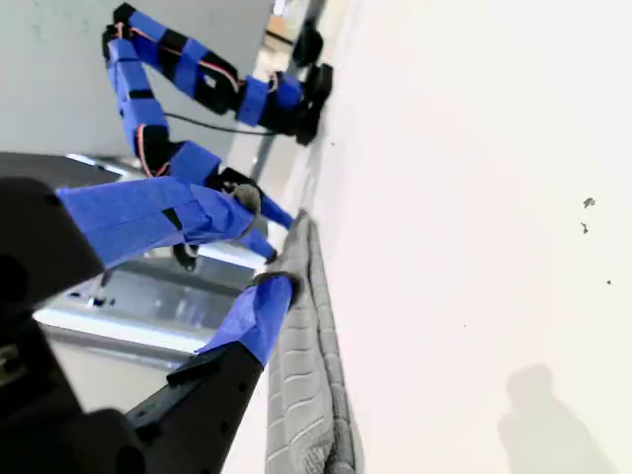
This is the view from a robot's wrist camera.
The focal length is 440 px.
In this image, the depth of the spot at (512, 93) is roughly 20.1 cm.
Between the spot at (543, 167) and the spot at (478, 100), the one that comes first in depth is the spot at (543, 167).
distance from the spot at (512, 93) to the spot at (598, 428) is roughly 14.2 cm
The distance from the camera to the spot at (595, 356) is 12.6 cm.
